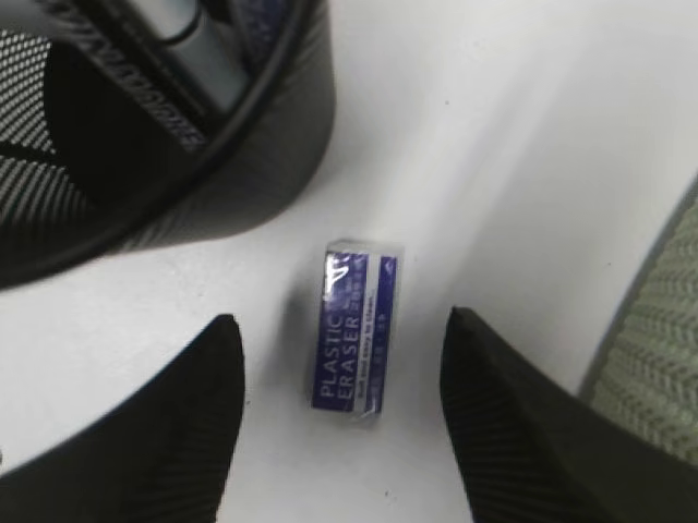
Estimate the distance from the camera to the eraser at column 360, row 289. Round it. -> 5 inches
